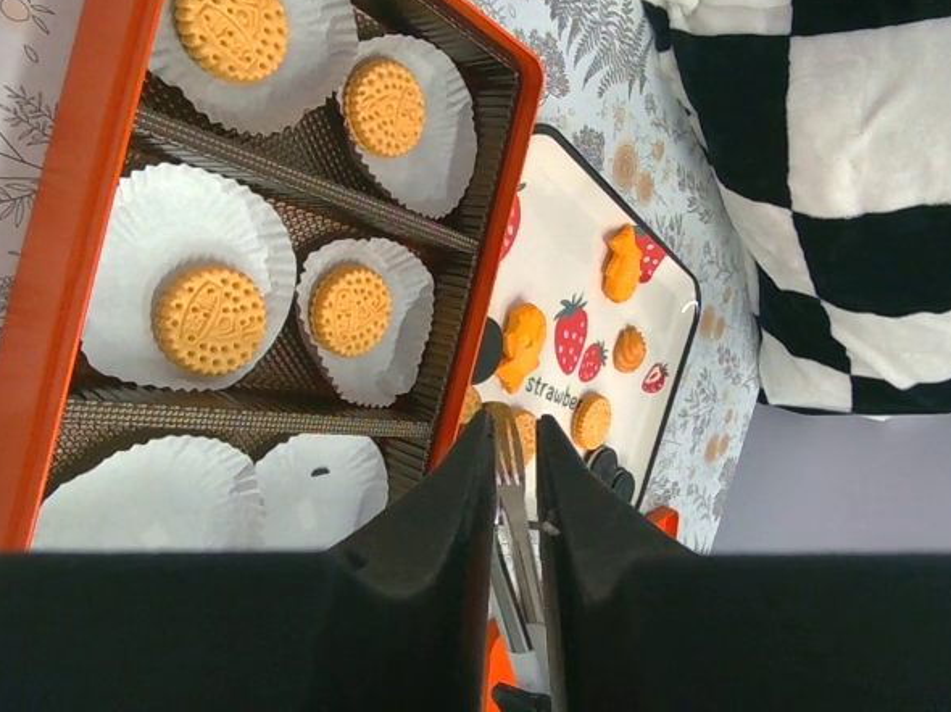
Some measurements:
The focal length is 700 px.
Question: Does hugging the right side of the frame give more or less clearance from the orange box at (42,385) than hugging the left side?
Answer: more

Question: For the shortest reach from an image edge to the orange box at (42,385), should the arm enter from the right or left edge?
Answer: left

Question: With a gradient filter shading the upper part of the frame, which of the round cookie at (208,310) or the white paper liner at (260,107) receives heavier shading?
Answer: the white paper liner

